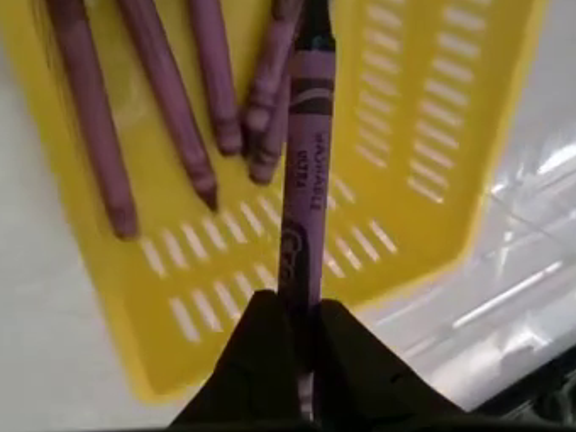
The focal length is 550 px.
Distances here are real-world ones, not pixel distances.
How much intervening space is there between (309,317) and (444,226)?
0.344 feet

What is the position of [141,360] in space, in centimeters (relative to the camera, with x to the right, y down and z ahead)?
(-4.1, 4.0, 14.8)

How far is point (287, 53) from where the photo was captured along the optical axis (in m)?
0.171

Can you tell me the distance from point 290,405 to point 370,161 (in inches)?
5.82

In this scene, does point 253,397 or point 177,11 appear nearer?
point 253,397

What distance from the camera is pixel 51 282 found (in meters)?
0.178

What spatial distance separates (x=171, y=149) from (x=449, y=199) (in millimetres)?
91

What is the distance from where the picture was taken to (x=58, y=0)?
0.126 meters

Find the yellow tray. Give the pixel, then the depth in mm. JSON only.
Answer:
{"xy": [426, 112], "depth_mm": 176}

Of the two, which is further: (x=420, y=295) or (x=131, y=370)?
(x=420, y=295)

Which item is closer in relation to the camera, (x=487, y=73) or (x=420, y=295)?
(x=487, y=73)

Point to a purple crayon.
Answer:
[304,163]

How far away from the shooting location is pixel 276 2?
0.536 ft

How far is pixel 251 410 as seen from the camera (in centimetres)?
6.3

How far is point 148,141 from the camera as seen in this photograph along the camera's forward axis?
166 mm

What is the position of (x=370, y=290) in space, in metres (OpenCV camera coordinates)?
(0.026, 0.024, 0.180)

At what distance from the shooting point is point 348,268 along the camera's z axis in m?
0.185

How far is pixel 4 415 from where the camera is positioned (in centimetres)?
19.8

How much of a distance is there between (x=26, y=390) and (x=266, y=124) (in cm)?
13.3
